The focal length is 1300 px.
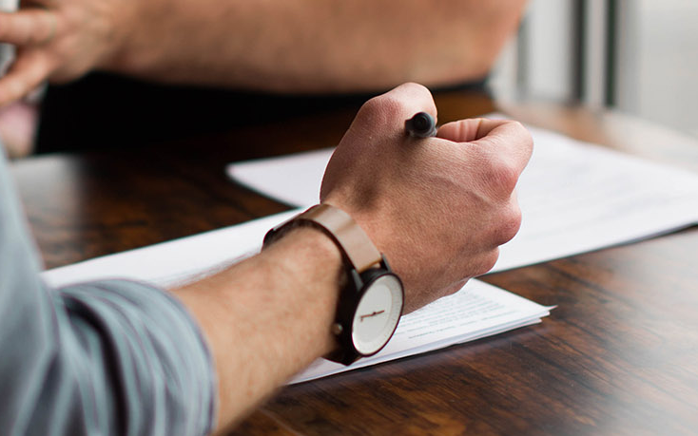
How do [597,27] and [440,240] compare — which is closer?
[440,240]

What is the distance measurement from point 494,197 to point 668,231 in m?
0.32

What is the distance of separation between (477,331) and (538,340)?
0.14 feet

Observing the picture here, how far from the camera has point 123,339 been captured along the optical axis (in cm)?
63

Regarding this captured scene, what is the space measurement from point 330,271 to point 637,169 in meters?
0.56

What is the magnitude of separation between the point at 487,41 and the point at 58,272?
686 millimetres

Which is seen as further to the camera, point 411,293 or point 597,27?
point 597,27

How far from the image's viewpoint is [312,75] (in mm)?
1431

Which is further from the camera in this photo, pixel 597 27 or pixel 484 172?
pixel 597 27

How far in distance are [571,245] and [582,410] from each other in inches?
11.5

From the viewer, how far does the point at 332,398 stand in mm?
825

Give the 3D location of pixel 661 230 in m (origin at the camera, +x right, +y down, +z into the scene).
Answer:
(0.25, 0.01, 1.11)

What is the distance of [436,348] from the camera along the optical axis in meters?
0.90

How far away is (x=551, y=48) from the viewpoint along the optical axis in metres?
2.42

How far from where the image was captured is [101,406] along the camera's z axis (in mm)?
611

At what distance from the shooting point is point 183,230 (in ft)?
3.64

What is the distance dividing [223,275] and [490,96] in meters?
0.82

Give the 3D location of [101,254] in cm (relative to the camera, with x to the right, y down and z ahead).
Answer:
(-20, 3, 105)

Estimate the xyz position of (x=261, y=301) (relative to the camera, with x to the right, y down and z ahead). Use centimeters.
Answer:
(-5, 5, 74)

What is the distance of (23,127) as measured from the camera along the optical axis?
10.1 feet

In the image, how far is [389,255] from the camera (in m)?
0.80
